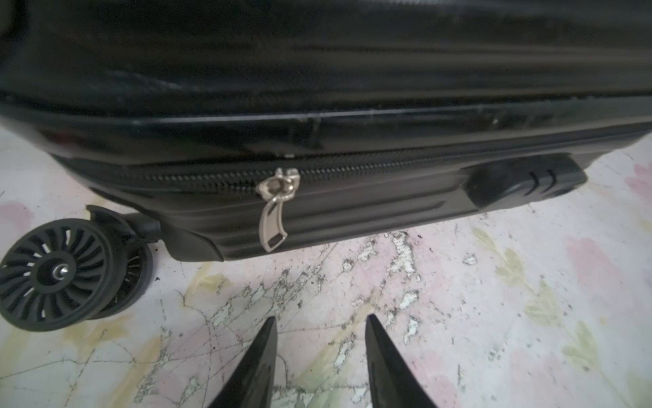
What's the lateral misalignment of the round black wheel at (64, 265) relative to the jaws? Left by 13.2 centimeters.
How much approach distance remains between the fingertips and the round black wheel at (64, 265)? Around 2.7 centimeters.
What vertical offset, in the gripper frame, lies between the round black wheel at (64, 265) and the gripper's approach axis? Up by 0.7 centimeters.
